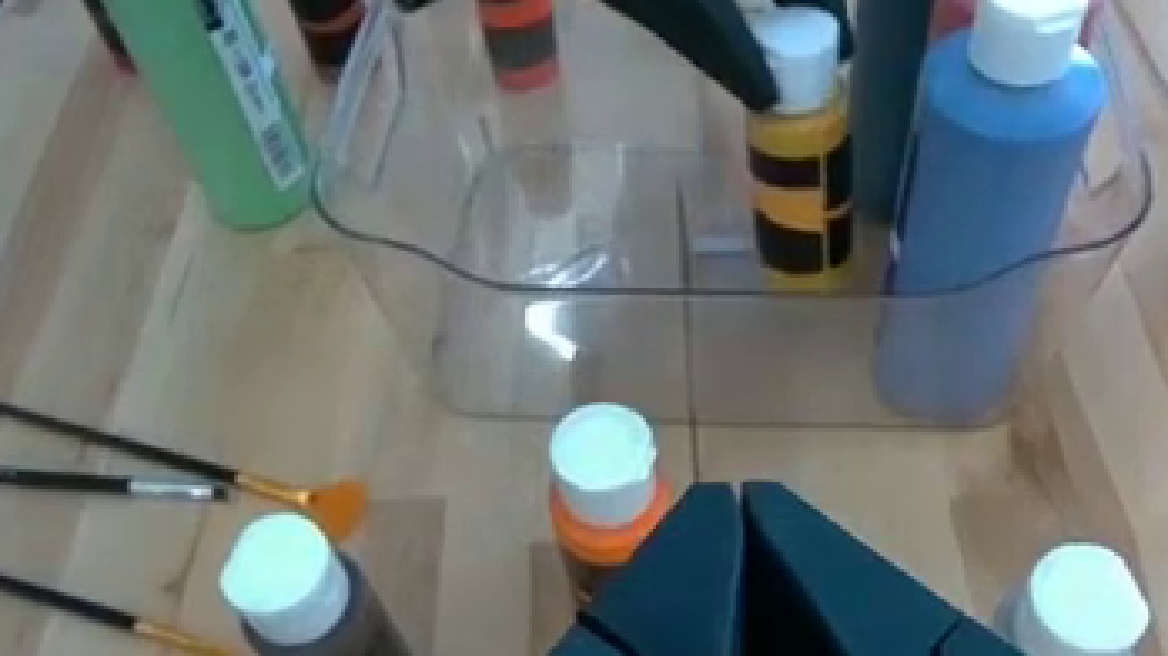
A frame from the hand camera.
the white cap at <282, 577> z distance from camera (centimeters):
26.2
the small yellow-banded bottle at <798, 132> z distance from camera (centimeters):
33.3
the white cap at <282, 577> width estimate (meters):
0.031
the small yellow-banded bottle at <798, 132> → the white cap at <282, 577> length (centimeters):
19.5
